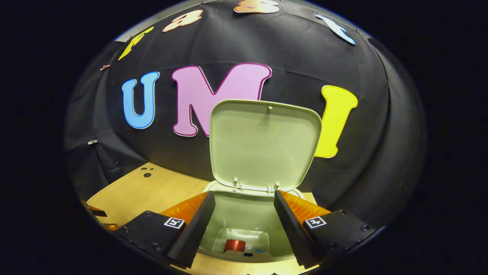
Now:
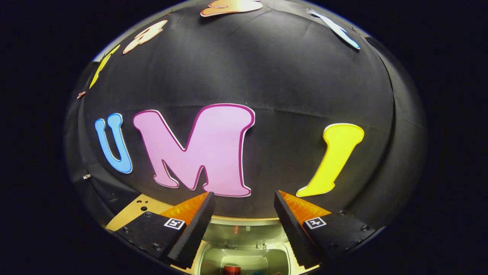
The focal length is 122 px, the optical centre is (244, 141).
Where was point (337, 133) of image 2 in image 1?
[333, 92]
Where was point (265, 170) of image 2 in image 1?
hidden
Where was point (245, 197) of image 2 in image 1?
hidden
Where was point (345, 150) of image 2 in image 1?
[342, 111]
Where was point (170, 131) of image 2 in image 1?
[206, 80]
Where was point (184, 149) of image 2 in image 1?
[214, 93]
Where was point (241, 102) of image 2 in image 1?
[263, 63]
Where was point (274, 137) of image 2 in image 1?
[284, 87]
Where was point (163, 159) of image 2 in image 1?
[191, 104]
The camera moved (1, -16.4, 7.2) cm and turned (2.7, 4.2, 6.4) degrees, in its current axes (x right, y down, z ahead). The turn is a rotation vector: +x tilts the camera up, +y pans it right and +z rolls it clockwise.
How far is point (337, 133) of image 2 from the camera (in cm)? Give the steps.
Match in image 1: (333, 92)
Lens distortion: too large to triangulate
Depth by eye ≈ 23.1 cm
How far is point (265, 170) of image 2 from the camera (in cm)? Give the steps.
Match in image 1: hidden, so can't triangulate
Depth by eye ≈ 29.5 cm
